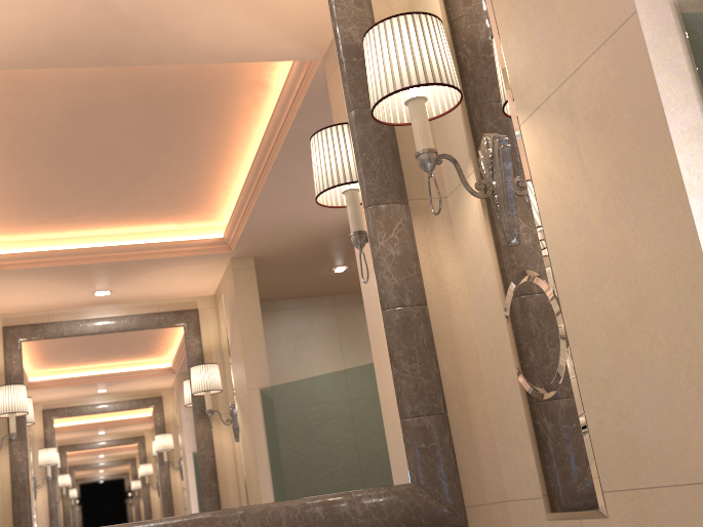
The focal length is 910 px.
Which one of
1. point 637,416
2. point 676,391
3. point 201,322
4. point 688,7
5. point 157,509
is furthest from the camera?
point 688,7

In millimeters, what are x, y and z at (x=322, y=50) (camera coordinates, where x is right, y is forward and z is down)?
(-63, 1984, -465)

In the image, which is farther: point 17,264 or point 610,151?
point 17,264

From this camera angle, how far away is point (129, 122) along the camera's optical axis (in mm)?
1821

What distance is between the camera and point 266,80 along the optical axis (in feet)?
6.33

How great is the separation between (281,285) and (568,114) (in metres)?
0.65

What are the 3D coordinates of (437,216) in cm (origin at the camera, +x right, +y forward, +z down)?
(18, 196, -10)

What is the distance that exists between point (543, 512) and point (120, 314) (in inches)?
33.9

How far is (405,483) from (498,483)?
197mm

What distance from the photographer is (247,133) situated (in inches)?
74.1

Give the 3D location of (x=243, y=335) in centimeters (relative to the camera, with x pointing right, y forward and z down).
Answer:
(-21, 176, 14)

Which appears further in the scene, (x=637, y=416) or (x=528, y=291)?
(x=528, y=291)

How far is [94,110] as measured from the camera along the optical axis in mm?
1810

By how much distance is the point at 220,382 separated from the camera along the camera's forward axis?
1720 millimetres

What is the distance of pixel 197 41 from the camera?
6.27 feet

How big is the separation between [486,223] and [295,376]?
18.8 inches

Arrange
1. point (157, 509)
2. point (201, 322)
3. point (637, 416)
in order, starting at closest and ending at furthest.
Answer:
point (637, 416) < point (157, 509) < point (201, 322)

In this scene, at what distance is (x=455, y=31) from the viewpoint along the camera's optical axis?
1860 mm

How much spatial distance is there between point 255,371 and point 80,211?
46 cm

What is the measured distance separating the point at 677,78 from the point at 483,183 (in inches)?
19.2

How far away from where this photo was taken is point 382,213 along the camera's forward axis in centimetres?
189

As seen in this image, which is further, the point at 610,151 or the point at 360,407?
the point at 360,407

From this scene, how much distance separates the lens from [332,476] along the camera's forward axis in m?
1.72
